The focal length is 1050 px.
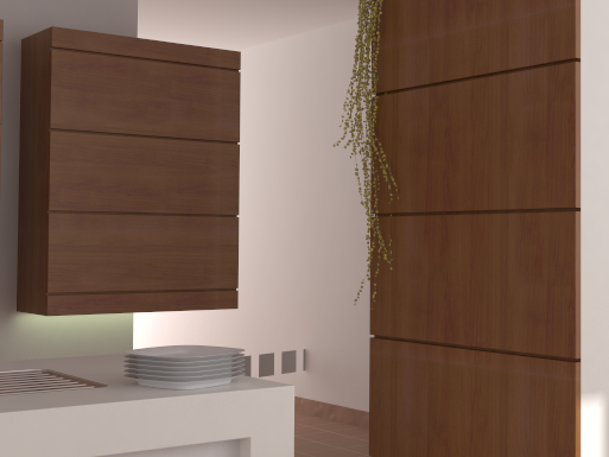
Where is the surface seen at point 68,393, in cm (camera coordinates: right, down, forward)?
(-48, 33, 218)

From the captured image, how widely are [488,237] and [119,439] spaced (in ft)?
4.46

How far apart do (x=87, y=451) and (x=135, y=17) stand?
3.37 m

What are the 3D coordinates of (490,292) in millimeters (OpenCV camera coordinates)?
(538, 185, 3013)

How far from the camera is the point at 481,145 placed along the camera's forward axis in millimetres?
3054

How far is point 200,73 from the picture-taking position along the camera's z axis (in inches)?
190

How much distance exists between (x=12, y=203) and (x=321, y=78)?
261cm

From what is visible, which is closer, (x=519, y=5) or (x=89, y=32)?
(x=519, y=5)

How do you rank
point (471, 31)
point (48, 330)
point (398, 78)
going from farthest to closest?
point (48, 330), point (398, 78), point (471, 31)

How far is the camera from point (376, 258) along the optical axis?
11.4 feet

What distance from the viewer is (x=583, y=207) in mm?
2764

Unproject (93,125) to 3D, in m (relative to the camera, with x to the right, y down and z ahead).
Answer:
(-0.89, -0.44, 4.54)

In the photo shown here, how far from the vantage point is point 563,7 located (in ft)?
9.16

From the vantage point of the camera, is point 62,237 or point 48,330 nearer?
point 62,237

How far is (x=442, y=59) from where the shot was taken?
3.20 m

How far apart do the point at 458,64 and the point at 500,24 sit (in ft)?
0.66

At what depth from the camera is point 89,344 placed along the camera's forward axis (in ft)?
16.2

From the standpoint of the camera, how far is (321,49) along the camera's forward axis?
22.3 feet

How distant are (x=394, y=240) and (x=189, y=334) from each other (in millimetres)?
5025

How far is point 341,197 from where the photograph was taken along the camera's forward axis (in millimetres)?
6575

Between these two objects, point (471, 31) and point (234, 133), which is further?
point (234, 133)

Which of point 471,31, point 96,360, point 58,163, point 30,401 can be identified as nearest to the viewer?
point 30,401

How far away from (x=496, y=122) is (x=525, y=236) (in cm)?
35
